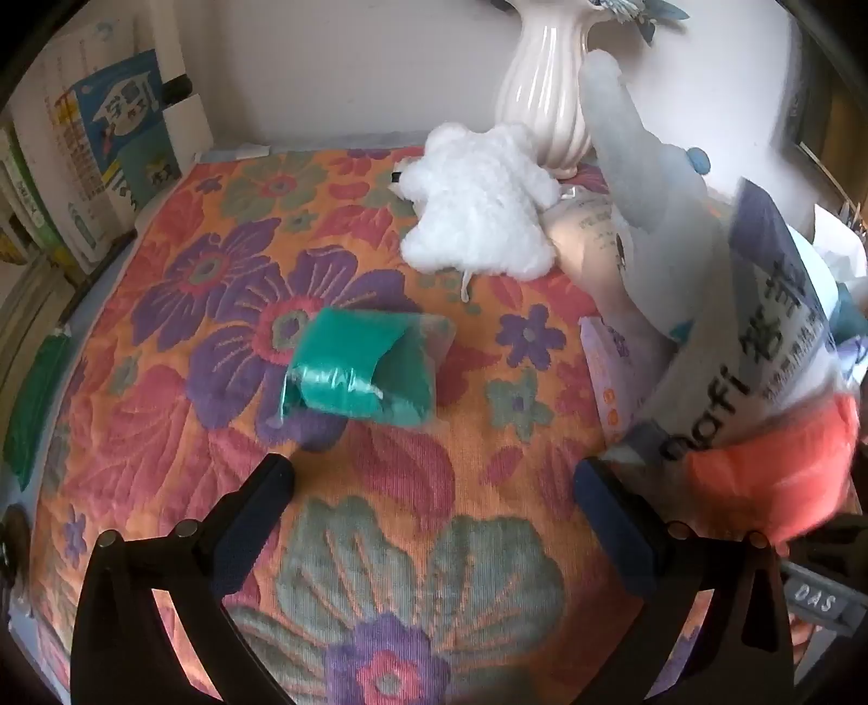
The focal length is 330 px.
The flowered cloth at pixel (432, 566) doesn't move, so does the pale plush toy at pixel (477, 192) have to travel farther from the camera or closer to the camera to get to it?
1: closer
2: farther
1
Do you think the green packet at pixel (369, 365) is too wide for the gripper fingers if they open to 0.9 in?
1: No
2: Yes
2
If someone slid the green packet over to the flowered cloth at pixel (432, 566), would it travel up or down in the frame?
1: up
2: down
2
